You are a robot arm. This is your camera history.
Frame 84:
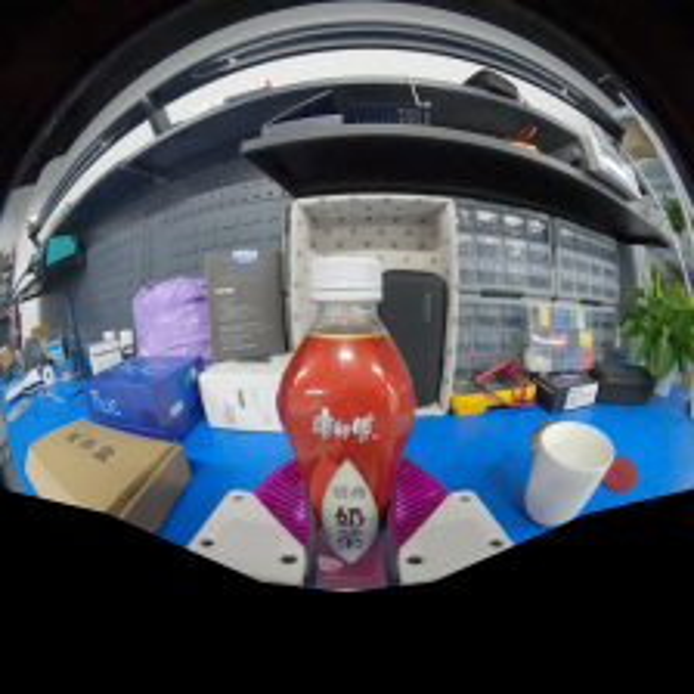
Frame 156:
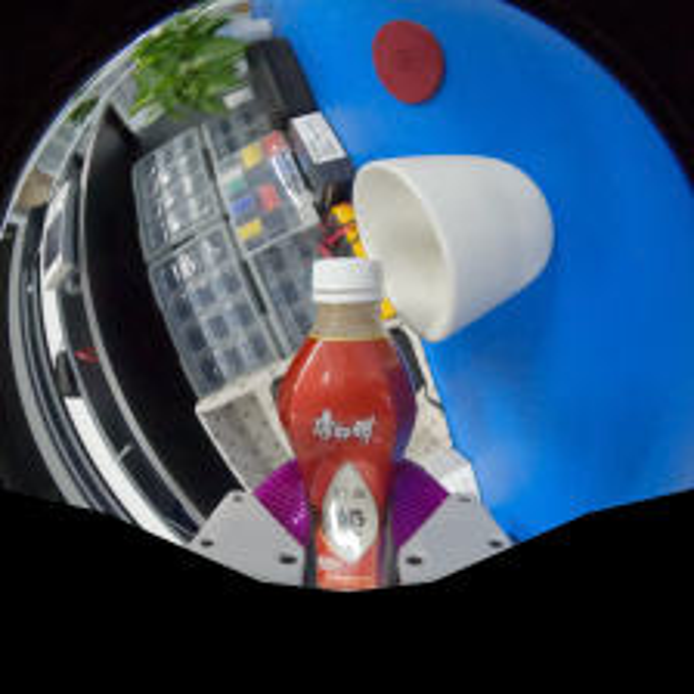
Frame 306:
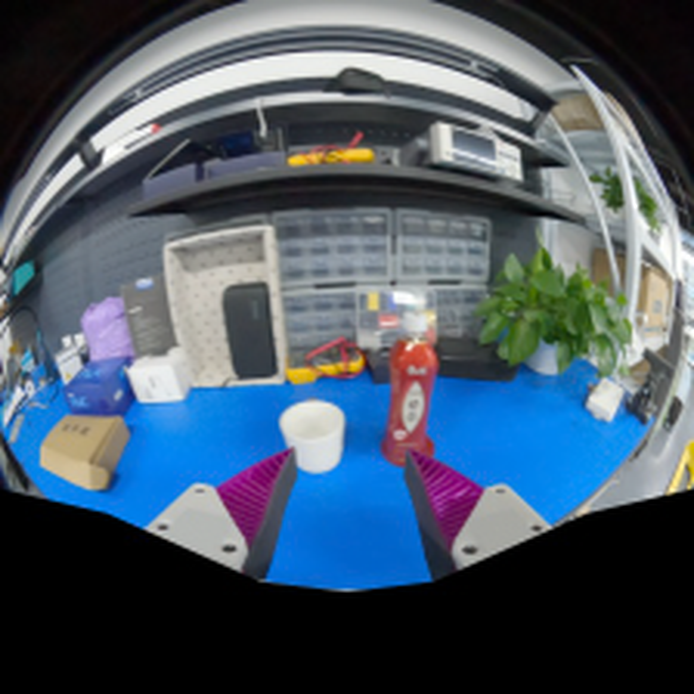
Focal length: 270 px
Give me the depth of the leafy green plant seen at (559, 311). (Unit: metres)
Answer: Roughly 0.467 m from the viewpoint.
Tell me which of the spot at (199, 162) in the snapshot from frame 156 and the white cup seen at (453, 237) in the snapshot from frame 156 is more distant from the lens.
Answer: I'd go with the spot at (199, 162) in the snapshot from frame 156.
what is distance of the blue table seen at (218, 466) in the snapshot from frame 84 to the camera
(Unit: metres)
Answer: 0.295 m.
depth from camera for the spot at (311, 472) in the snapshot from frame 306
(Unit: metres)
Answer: Its depth is about 0.370 m.
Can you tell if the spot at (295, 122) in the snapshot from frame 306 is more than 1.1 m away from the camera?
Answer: No.
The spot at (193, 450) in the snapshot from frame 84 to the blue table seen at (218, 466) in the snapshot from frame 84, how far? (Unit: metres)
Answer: 0.063 m
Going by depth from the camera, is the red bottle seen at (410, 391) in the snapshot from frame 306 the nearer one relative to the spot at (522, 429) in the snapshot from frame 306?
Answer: Yes.
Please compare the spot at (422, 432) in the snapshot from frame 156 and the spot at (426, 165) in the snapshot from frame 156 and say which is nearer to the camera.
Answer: It looks like the spot at (426, 165) in the snapshot from frame 156 is nearer.
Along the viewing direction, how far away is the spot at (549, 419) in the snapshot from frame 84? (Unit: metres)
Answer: Maybe 0.357 m.
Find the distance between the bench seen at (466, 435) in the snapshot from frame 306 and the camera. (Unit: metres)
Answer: The camera is 0.426 m from the bench seen at (466, 435) in the snapshot from frame 306.
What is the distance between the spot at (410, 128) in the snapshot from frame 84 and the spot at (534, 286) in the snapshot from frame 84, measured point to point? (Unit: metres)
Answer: It's about 0.387 m.
